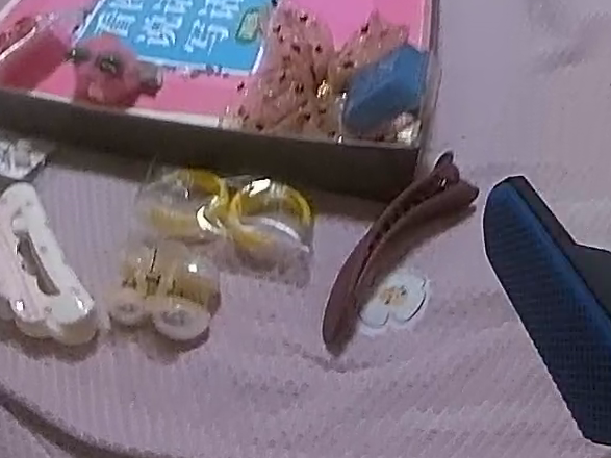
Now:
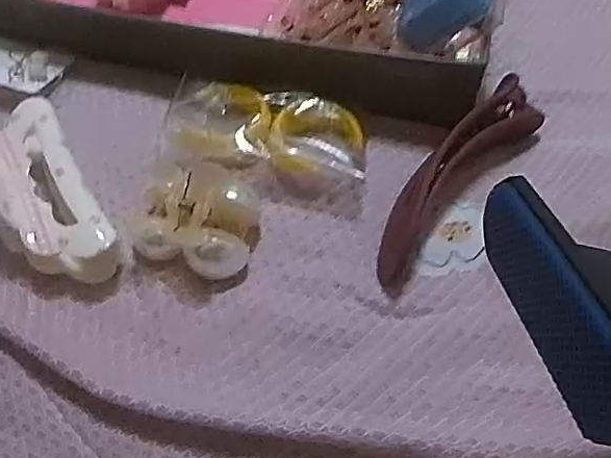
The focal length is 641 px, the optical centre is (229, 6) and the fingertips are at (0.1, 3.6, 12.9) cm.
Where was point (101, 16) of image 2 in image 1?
[78, 109]
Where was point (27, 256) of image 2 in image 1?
[17, 322]
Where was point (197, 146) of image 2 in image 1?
[163, 225]
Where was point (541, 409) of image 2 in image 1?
[471, 447]
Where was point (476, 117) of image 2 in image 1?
[412, 192]
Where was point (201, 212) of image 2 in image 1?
[166, 283]
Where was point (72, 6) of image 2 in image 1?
[52, 100]
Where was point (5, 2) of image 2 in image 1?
out of view
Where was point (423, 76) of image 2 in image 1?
[364, 158]
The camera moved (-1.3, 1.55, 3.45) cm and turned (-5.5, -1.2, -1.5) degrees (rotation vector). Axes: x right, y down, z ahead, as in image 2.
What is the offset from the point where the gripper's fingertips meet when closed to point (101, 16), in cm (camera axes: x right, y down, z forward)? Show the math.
In image 1: (78, 109)
Lens distortion: too large to triangulate
Depth: about 28.2 cm
Right of the camera = (x - centre x) * depth / focal length = (101 - 229) * 28.2 / 641 = -5.6 cm
Down from the camera = (y - centre y) * depth / focal length = (16 - 6) * 28.2 / 641 = 0.4 cm
From the fingertips = (right, down, depth) - fingertips = (-5.6, 0.4, 28.2) - (0.1, 3.6, 12.9) = (-5.7, -3.2, 15.3) cm
Between the fingers? no
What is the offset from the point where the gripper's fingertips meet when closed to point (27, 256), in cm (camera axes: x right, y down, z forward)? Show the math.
In image 1: (17, 322)
Lens distortion: too large to triangulate
Depth: about 20.6 cm
Right of the camera: about -7.1 cm
Down from the camera: about 8.8 cm
From the fingertips = (right, down, depth) - fingertips = (-7.1, 8.8, 20.6) - (0.1, 3.6, 12.9) = (-7.2, 5.2, 7.7) cm
Between the fingers? no
